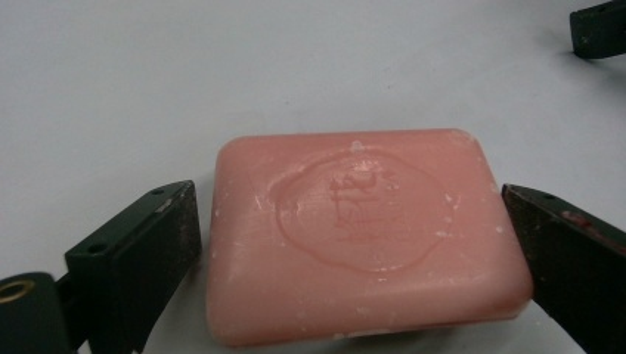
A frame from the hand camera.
1. will need to grip the pink soap bar, how wide is it
Approximately 0.049 m.
2. Say the depth of the pink soap bar.
The pink soap bar sits about 0.073 m away.
3. How much does the pink soap bar measure along its longest side?
Around 0.071 m long.
